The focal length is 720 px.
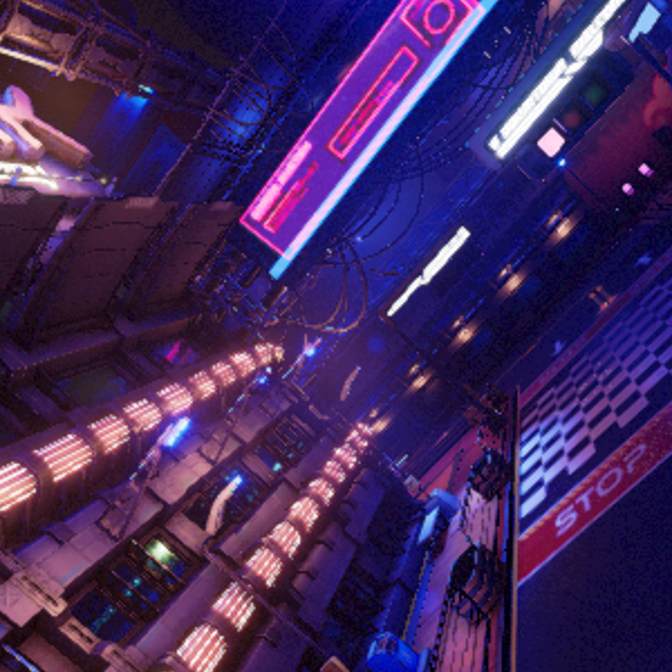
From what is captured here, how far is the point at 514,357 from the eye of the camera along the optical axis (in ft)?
149

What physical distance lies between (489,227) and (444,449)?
73.0 ft

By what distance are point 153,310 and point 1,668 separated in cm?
1437

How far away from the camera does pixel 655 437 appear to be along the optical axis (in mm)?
15553

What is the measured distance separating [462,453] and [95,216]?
68.7 ft

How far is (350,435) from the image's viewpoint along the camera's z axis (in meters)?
26.0

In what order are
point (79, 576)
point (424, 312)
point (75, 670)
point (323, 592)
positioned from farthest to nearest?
point (424, 312), point (323, 592), point (79, 576), point (75, 670)

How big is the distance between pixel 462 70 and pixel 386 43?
10.1ft

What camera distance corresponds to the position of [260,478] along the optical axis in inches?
856

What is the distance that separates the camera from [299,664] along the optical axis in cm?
1538

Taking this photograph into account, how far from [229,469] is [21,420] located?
6.11 m

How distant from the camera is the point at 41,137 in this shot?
1038 inches

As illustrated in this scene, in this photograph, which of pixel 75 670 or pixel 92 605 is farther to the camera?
pixel 92 605

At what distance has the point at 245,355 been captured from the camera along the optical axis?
25.0m

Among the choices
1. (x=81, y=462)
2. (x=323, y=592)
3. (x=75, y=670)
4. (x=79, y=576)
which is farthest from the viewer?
(x=323, y=592)

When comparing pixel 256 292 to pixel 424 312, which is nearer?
pixel 256 292

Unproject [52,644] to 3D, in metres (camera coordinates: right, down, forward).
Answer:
(-4.93, 5.42, 12.26)

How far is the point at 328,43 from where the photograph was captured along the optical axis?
29599mm

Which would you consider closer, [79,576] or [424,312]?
[79,576]

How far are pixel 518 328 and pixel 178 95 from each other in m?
25.2

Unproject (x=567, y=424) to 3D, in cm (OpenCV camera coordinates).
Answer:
(756, 294, 2254)

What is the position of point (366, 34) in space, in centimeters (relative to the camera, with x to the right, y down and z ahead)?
(131, -1099, 2926)

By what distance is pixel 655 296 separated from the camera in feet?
85.9
